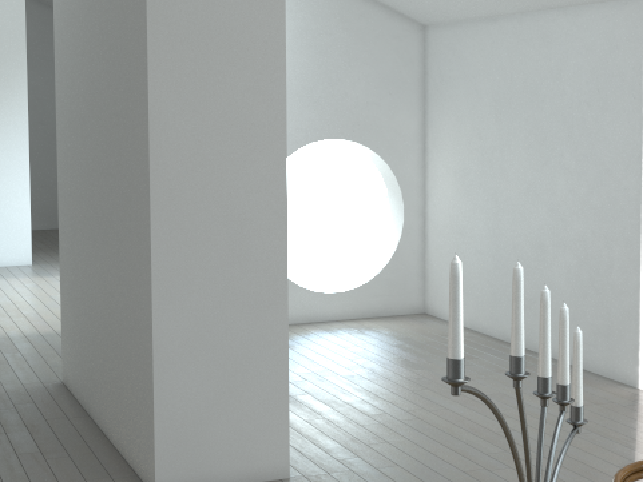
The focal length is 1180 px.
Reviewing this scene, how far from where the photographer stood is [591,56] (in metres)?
8.25

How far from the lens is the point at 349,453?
21.6 feet

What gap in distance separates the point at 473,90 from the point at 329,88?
130cm

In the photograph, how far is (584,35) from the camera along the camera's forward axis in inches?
327

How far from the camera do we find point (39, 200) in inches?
724

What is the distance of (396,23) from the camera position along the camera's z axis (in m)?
10.5

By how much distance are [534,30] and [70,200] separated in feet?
12.1

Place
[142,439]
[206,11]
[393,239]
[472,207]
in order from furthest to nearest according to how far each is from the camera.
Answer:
1. [393,239]
2. [472,207]
3. [142,439]
4. [206,11]

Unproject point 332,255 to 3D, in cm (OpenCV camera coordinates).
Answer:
(14, 18, 1505)

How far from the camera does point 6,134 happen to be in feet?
46.4

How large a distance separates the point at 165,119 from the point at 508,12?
428cm

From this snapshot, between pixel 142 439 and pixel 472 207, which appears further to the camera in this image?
pixel 472 207

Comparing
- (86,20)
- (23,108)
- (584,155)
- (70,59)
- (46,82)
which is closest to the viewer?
(86,20)

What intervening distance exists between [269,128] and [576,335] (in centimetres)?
343

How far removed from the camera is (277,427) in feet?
20.0

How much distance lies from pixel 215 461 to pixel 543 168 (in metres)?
4.00

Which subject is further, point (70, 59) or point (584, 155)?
point (584, 155)

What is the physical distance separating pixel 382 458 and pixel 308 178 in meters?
11.5

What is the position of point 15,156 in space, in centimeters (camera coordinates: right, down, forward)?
(-364, -101, 1420)

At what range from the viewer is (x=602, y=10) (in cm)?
809

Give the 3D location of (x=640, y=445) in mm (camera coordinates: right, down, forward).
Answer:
(1796, 1148, 6655)

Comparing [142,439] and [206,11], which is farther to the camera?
[142,439]

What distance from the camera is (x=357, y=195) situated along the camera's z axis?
59.2 feet
